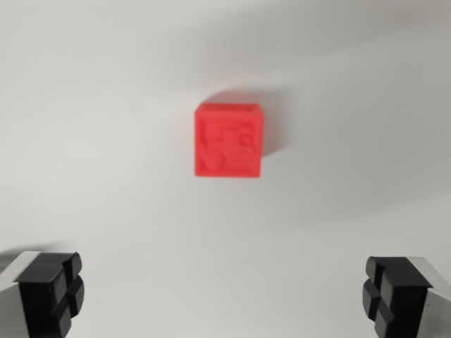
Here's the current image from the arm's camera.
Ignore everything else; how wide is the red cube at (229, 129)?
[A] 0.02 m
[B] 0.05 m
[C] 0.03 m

B

